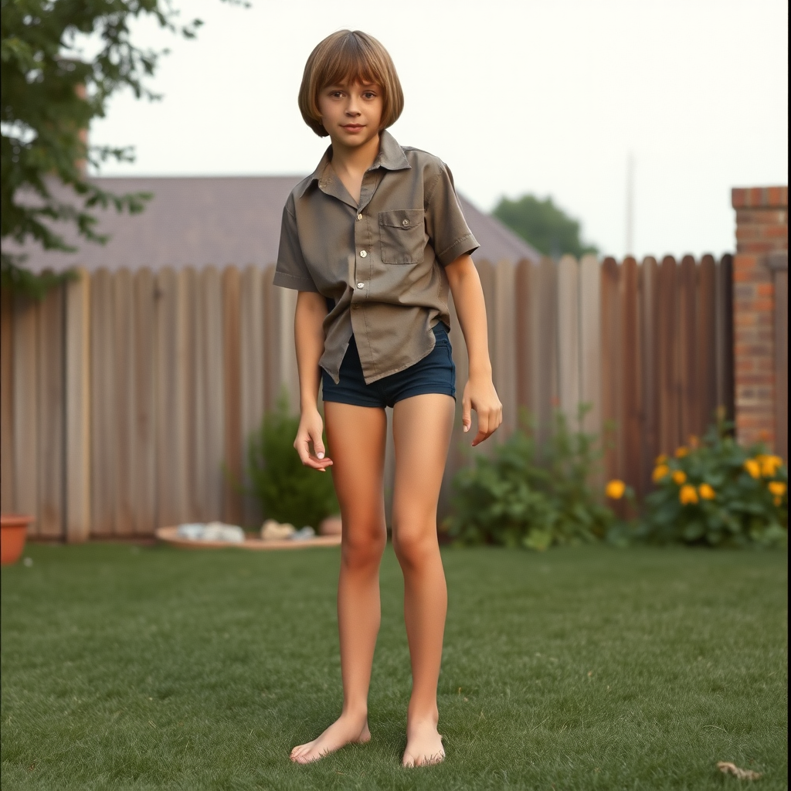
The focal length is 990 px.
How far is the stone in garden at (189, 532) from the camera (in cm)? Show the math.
Edges: (177, 530), (204, 530)
True span ≈ 18.0 cm
Span in pixels = 204 - 177 = 27 px
Depth = focal length × true span / span in pixels = 990 × 18.0 / 27 = 660.0 cm
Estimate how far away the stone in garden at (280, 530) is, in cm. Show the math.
Edges: (260, 529), (295, 530)
True span ≈ 22.7 cm
Span in pixels = √((295 - 260)² + (530 - 529)²) = 35 px
Depth = focal length × true span / span in pixels = 990 × 22.7 / 35 = 642.1 cm
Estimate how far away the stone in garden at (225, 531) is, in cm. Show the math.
Edges: (203, 530), (244, 534)
True span ≈ 27.3 cm
Span in pixels = √((244 - 203)² + (534 - 530)²) = 41 px
Depth = focal length × true span / span in pixels = 990 × 27.3 / 41 = 659.2 cm
